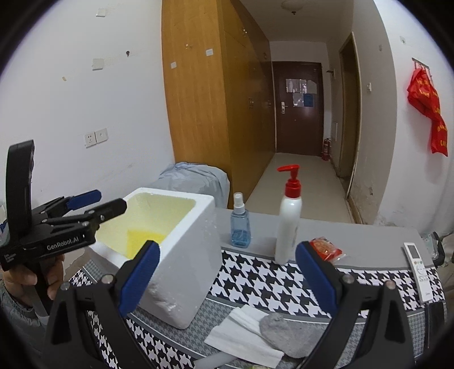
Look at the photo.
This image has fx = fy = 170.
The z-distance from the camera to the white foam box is 19 cm.
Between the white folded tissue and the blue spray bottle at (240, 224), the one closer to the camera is the white folded tissue.
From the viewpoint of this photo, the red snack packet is 30 cm away.
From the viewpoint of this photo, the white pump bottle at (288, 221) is 27 cm away.
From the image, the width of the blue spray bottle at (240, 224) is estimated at 4 cm.
